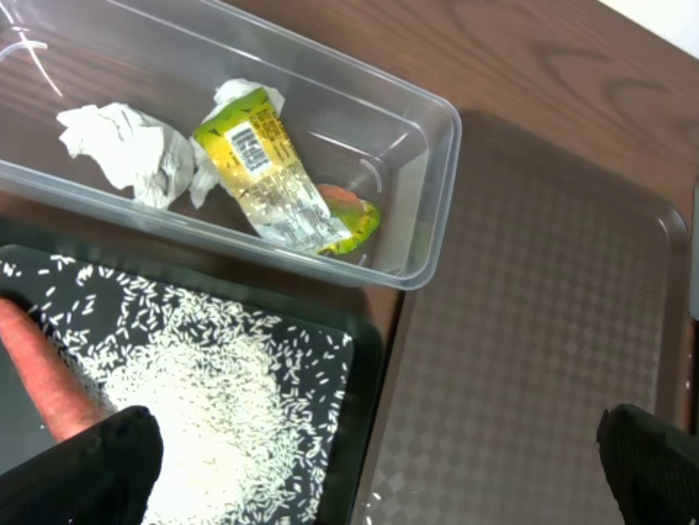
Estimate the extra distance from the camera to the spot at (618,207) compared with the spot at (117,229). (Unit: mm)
137
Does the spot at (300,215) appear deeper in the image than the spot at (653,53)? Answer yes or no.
No
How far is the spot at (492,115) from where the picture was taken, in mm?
442
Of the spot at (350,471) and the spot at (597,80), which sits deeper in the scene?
spot at (597,80)
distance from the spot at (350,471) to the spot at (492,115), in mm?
337
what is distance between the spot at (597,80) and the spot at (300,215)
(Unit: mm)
379
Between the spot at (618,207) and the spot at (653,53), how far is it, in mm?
210
